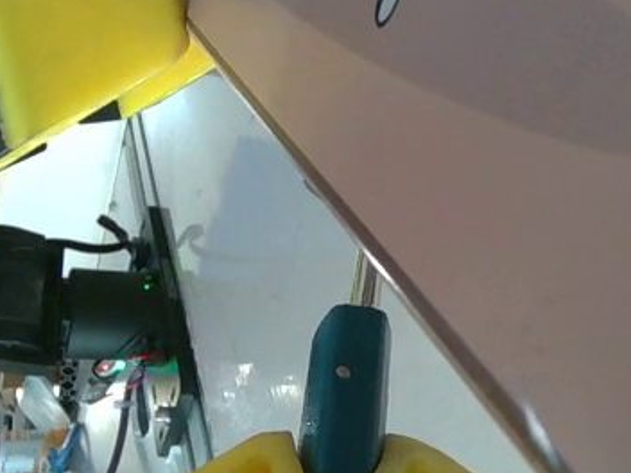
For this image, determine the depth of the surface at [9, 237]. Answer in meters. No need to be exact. The camera is 0.45 m from the surface at [9, 237].
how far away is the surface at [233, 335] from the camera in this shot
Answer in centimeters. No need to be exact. Maybe 37 cm.
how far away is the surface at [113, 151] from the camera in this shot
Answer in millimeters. Its depth is about 790 mm.
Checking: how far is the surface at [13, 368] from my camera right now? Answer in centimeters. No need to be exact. I'd say 45 cm.
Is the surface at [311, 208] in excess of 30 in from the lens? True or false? False
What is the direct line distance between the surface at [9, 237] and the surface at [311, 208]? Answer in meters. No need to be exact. 0.25 m or so.
